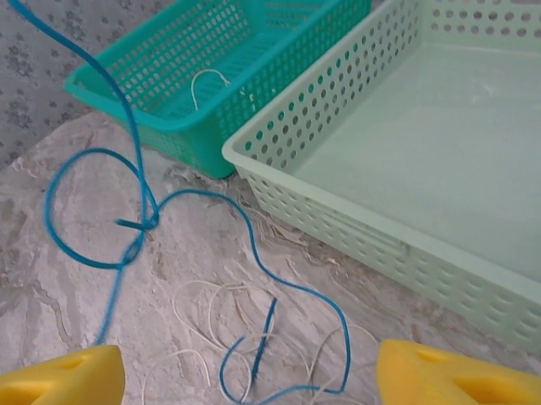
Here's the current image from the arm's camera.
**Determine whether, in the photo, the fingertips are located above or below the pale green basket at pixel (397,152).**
below

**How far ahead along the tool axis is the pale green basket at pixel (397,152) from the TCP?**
27.2 centimeters

